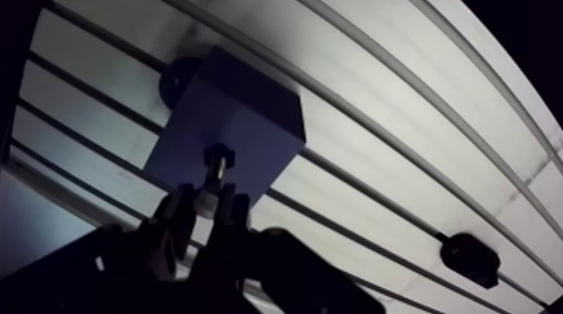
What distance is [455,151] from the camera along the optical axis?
291 mm

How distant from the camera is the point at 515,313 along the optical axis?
0.454 metres

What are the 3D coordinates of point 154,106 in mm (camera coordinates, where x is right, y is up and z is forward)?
(-100, 40, 268)

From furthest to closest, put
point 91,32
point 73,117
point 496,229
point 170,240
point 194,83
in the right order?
point 496,229 → point 73,117 → point 91,32 → point 194,83 → point 170,240

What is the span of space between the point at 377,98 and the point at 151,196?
0.218 meters

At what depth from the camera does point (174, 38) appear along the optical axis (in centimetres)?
24.0

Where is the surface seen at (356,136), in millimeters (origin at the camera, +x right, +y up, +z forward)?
(61, 17, 283)

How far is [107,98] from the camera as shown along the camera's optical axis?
27.0 cm

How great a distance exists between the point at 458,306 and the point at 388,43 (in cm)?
38.2

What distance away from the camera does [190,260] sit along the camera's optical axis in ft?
1.147

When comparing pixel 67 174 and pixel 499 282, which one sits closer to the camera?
pixel 67 174

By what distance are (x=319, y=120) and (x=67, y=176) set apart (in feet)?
0.813

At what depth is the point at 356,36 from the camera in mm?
248

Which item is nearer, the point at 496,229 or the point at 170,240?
the point at 170,240

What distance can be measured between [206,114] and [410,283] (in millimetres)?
326

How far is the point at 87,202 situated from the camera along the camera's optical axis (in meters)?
0.323

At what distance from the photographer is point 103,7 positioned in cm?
22.4

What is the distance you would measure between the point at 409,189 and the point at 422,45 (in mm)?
134

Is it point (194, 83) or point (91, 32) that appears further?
point (91, 32)

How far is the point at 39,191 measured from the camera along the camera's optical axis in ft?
0.985

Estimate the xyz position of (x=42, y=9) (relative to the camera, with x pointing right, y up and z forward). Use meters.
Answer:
(-0.189, 0.119, 0.219)

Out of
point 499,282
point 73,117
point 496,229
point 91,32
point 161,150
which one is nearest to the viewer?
point 161,150

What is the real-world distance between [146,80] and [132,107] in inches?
1.06
